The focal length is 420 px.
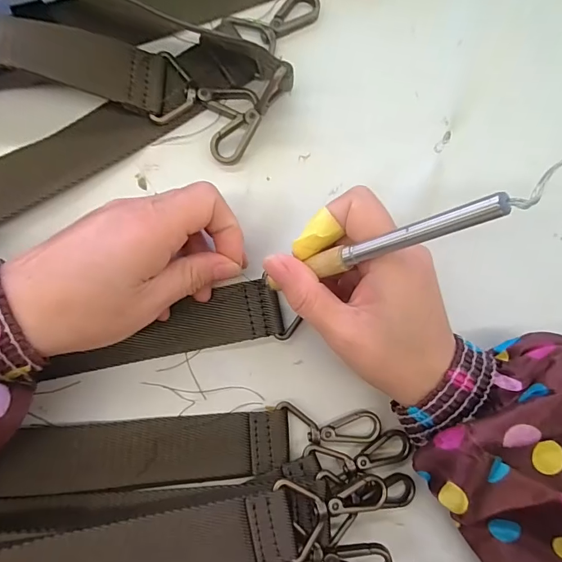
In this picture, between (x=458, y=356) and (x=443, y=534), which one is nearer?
(x=458, y=356)

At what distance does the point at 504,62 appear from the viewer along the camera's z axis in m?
0.287

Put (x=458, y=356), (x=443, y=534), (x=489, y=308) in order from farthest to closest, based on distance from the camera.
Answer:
(x=489, y=308)
(x=443, y=534)
(x=458, y=356)

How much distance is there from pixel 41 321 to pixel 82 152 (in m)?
0.122

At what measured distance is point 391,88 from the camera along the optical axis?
0.287 m

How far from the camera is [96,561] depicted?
0.199 metres

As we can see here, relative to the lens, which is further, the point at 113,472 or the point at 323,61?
the point at 323,61

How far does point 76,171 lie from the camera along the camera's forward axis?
0.264m

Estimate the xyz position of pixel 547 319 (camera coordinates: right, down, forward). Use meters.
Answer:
(0.181, 0.027, 0.266)

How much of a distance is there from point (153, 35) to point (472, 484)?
0.311 meters

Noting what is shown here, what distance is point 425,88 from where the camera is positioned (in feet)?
0.944

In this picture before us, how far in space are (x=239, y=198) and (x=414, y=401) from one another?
15.9cm

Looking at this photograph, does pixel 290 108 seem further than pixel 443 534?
Yes

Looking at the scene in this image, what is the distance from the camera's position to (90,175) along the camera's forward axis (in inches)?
10.37

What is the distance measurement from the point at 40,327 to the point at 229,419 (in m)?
0.111

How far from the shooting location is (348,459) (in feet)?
0.759

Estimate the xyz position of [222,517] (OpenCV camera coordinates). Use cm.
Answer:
(-2.9, 12.2, 20.3)

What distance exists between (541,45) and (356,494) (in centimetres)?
31.9

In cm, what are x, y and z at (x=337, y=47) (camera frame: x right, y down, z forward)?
(3.9, -14.8, 28.8)

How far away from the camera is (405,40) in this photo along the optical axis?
29.3cm

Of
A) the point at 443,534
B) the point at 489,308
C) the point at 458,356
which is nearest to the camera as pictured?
the point at 458,356

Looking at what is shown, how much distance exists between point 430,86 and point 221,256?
0.184 m

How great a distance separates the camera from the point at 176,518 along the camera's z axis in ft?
0.668
